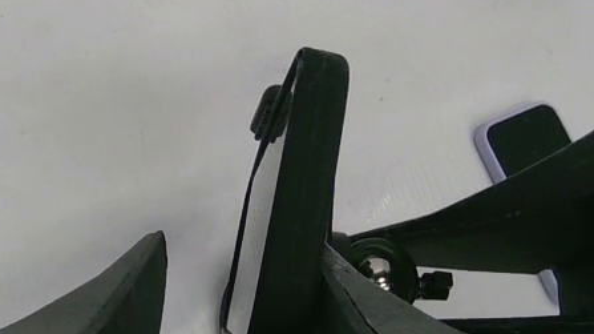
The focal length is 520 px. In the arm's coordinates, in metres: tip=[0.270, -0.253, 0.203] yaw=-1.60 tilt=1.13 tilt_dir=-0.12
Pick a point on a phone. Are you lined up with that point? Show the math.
Phone: pixel (513, 143)
Spot straight below the gripper: (231, 245)
Error right in the image ≈ 0.251 m
Error up in the image ≈ 0.106 m
Image right, in the arm's axes = (cos(yaw), sin(yaw)) = (cos(-1.60), sin(-1.60)) = (-0.029, -1.000)
Image up, in the arm's axes = (-sin(yaw), cos(yaw)) = (1.000, -0.029)
Move = error right · image right + error up · image up = 0.251 · (-0.029, -1.000) + 0.106 · (1.000, -0.029) = (0.099, -0.254) m
New position = tip + move = (0.270, -0.253) + (0.099, -0.254) = (0.369, -0.507) m
Distance to move = √(0.099² + (-0.254)²) = 0.273 m
Lined up (within 0.02 m)? 0.273 ≥ 0.02, so no
